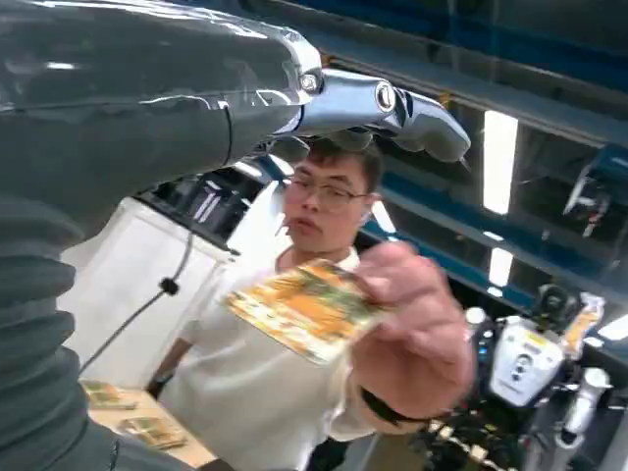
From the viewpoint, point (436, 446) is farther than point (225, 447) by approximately 1.3 m.
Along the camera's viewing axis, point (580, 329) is 1.9 m out.
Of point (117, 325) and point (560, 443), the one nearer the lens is point (117, 325).
